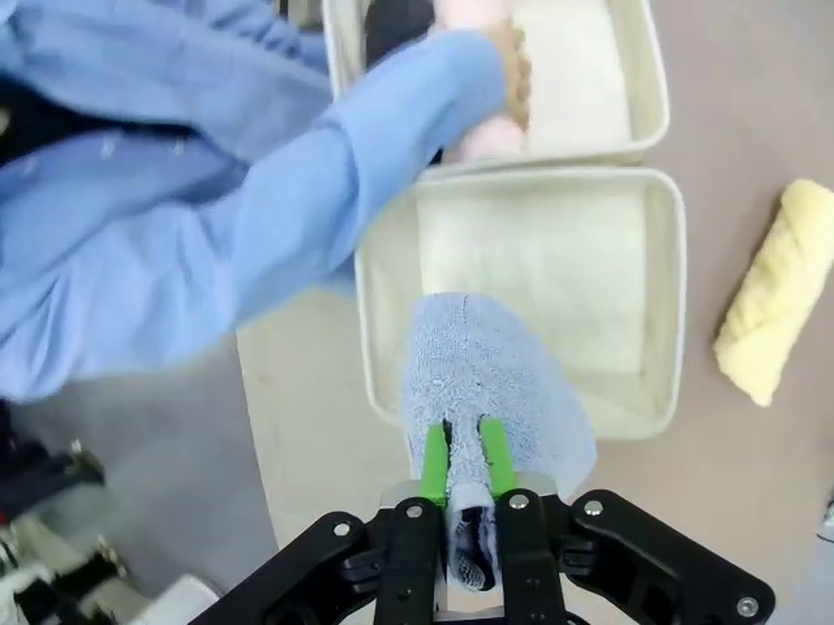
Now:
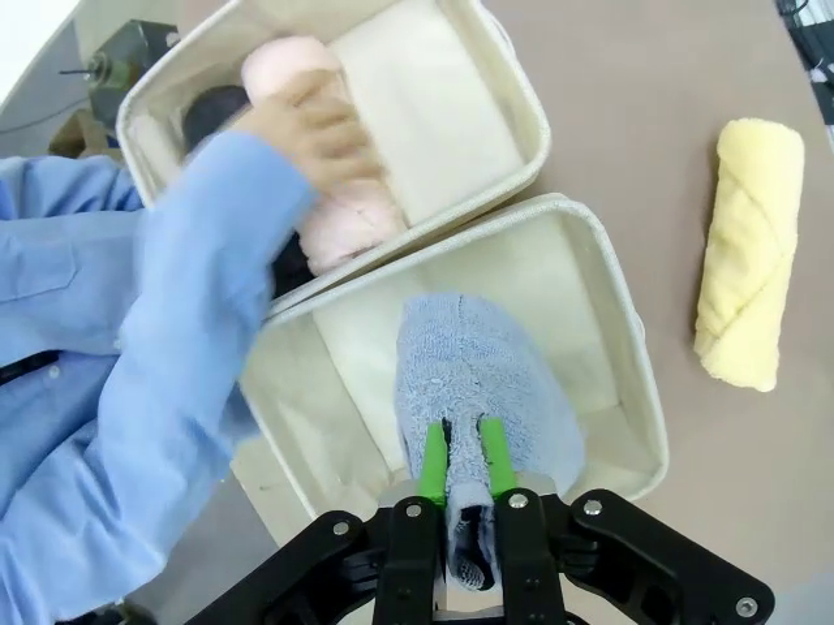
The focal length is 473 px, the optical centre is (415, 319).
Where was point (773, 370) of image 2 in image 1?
[771, 390]
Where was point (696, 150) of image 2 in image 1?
[766, 193]
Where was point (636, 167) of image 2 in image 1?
[715, 187]
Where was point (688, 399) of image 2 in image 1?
[694, 392]
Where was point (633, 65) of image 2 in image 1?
[740, 110]
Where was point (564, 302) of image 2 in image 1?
[625, 269]
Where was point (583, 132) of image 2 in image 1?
[684, 144]
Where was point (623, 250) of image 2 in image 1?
hidden
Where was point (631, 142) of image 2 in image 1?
[718, 166]
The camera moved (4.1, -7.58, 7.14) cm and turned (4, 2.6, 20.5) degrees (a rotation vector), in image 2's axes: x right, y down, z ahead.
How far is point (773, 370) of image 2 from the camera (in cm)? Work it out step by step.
Match in image 1: (771, 390)
Lens distortion: too large to triangulate
Depth by eye ~ 32.1 cm
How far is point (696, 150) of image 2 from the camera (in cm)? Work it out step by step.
Match in image 1: (766, 193)
Lens distortion: too large to triangulate
Depth by eye ~ 35.6 cm
